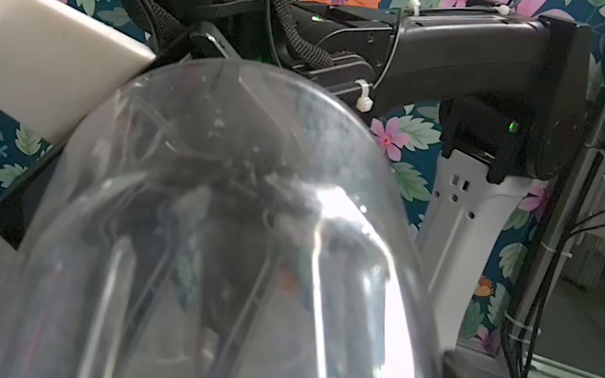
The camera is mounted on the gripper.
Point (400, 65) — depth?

0.330 meters

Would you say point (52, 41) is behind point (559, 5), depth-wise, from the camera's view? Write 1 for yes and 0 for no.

0

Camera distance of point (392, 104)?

0.341 meters

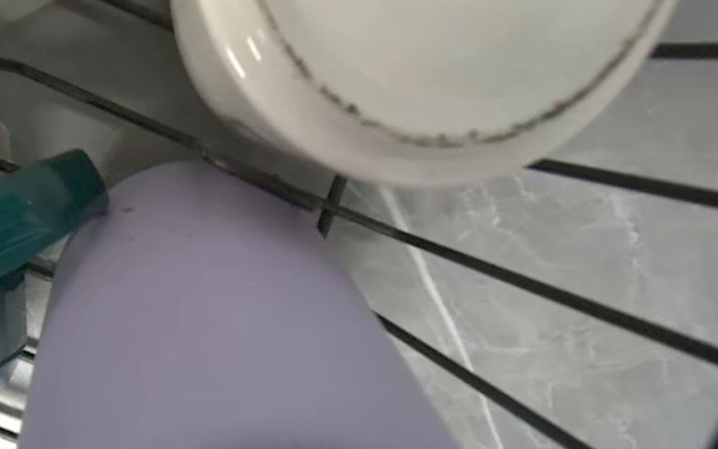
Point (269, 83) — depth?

0.096 meters

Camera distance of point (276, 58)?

0.095 meters

